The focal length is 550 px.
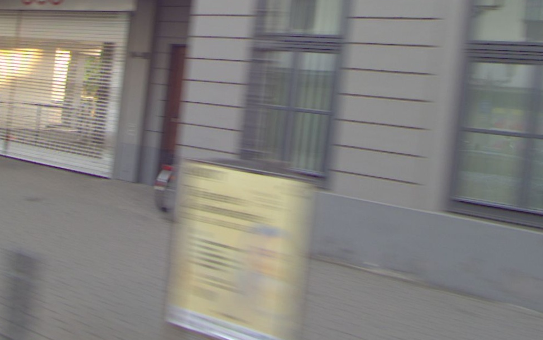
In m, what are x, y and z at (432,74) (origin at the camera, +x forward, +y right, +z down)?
(5.94, 1.66, -0.97)

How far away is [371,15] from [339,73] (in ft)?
2.31

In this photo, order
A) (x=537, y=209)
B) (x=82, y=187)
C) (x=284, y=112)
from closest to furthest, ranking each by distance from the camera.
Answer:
(x=537, y=209) → (x=284, y=112) → (x=82, y=187)

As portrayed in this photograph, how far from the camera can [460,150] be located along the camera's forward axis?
19.3ft

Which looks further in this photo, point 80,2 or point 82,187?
point 80,2

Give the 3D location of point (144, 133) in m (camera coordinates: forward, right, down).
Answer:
(9.83, -2.32, -0.62)

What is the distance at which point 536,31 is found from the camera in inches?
221

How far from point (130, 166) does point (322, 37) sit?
14.9 ft

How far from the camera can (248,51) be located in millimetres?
6769

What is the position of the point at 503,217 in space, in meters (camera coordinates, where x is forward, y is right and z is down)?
(5.74, 2.22, 0.43)

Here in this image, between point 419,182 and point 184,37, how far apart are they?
516 cm

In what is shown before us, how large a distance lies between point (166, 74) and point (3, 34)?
436 cm

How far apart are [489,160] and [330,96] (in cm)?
192

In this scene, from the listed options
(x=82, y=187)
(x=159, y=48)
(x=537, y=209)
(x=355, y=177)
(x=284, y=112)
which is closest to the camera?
(x=537, y=209)

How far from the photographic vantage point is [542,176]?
617 cm

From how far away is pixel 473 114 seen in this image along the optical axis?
19.5ft

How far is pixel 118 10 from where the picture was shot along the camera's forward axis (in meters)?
9.86

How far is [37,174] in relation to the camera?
9.61 m

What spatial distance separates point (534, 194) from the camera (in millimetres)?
5665

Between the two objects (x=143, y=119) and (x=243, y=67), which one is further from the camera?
(x=143, y=119)

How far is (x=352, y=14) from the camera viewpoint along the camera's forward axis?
625cm

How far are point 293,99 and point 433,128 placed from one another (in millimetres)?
1577

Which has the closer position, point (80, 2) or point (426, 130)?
point (426, 130)
